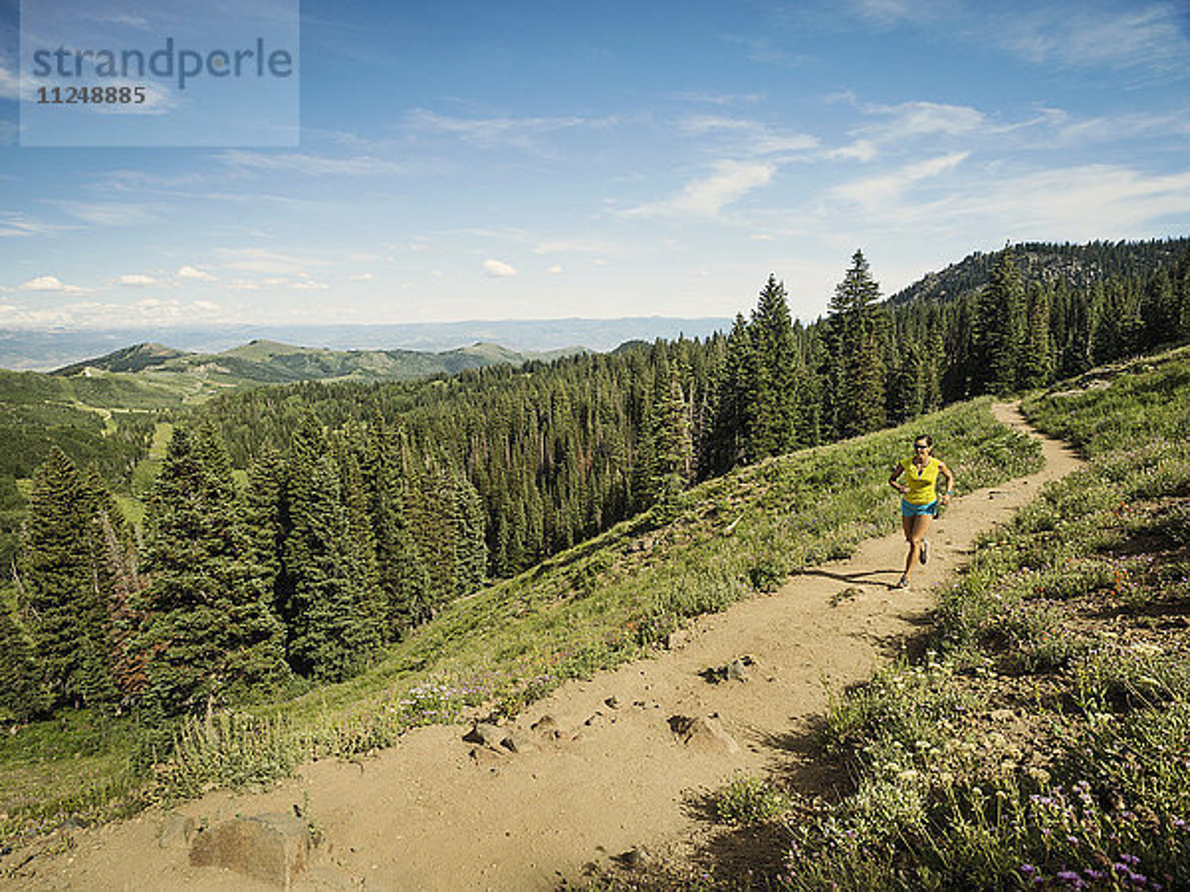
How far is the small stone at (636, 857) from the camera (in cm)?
520.1
